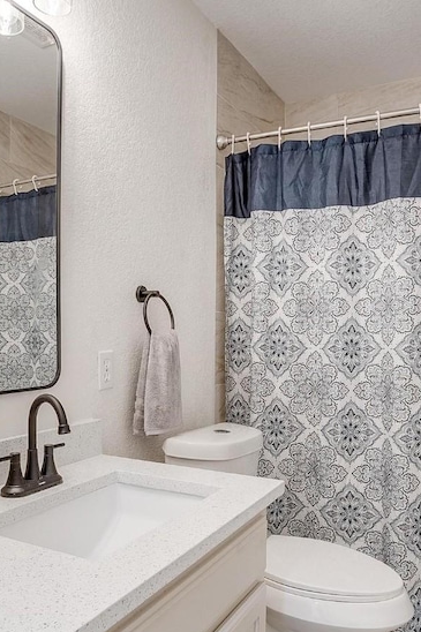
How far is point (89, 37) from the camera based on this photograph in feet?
5.26

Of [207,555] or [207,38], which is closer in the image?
[207,555]

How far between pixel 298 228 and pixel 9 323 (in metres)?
1.34

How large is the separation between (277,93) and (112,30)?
4.77ft

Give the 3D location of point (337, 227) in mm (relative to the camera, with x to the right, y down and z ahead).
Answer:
(483, -334, 2235)

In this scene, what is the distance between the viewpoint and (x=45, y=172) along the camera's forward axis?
1.41 meters

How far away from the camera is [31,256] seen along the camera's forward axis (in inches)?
53.2

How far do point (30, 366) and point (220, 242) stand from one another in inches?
47.8

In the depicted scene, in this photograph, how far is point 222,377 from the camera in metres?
2.40

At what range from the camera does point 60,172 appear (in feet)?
4.83

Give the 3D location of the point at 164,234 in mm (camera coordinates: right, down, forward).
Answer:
(-160, -275, 1973)

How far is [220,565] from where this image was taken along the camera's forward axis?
1.09 meters

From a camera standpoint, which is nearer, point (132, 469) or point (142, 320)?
point (132, 469)

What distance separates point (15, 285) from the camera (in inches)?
51.1

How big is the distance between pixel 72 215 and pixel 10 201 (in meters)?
0.25

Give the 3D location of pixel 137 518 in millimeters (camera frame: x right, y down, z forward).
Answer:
(-172, 479, 1325)

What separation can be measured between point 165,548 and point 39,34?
1.21 m

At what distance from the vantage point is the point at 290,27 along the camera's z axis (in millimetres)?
2363

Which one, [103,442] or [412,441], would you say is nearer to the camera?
[103,442]

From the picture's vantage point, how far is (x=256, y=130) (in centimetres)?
271

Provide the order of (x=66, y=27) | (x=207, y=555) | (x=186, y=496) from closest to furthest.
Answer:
(x=207, y=555)
(x=186, y=496)
(x=66, y=27)

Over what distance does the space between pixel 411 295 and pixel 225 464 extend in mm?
918

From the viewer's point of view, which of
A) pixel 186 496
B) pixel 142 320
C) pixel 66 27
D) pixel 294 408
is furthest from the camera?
pixel 294 408
